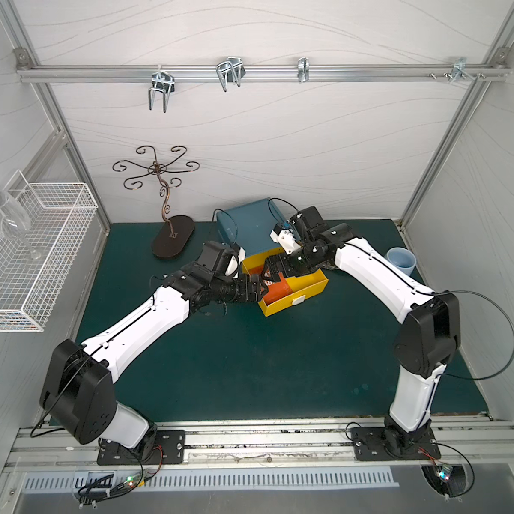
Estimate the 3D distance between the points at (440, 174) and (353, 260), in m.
0.720
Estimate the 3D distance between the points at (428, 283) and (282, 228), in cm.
67.0
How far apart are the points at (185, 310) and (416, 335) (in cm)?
38.4
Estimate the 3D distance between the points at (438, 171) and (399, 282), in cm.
72.9
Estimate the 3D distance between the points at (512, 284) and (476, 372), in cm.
30.7
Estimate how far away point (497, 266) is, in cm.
82.6
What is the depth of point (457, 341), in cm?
52.4
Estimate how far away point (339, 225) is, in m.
0.662
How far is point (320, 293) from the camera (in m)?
0.867
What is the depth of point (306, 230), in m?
0.700
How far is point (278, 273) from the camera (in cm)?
78.1
